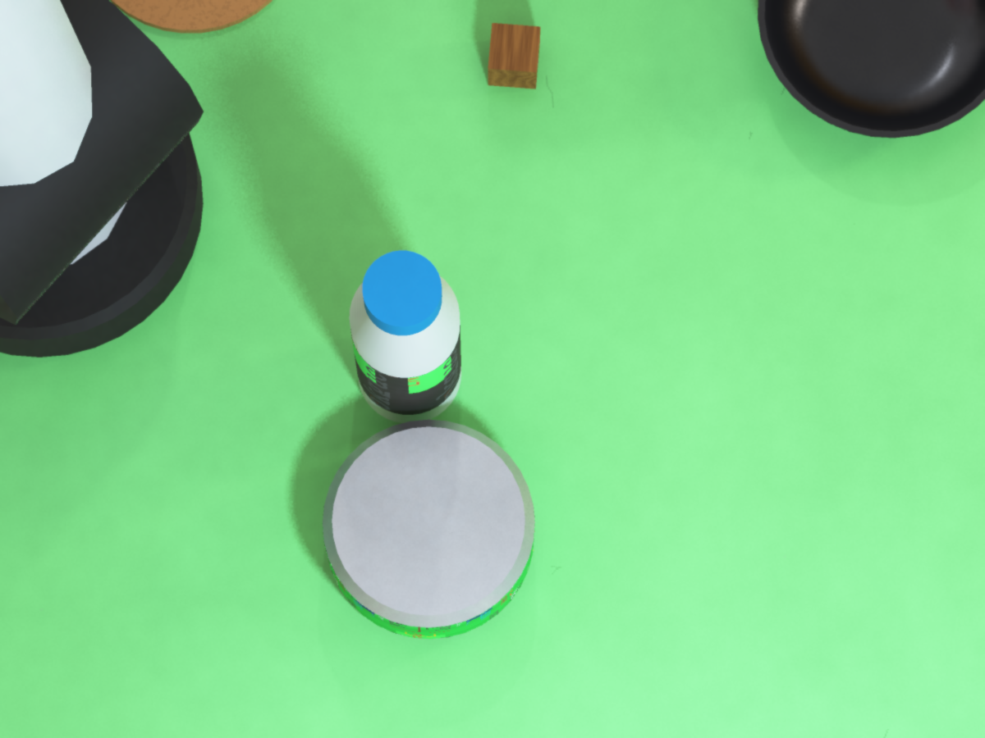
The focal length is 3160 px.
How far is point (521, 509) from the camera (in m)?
1.26
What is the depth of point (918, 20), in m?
1.35
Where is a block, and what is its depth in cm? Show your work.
Pixel: (514, 56)
Edge pixels: (511, 86), (516, 25)
Apparent size = √((516 − 511)² + (86 − 25)²) = 61 px
Physical size ≈ 2.6 cm
Distance from the camera = focal length × physical size ÷ apparent size = 3160 × 2.6 ÷ 61 = 134.7 cm
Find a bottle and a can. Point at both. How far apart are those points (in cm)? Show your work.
Bottle: at (406, 338), depth ≈ 120.3 cm
Can: at (428, 529), depth ≈ 125.7 cm
Offset in the image plane ≈ 7.6 cm
Depth offset = 125.7 − 120.3 = 5.4 cm
Distance = √(offset in the image plane² + depth offset²) = √(7.6² + 5.4²) = 9.3 cm
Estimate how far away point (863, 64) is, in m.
1.34
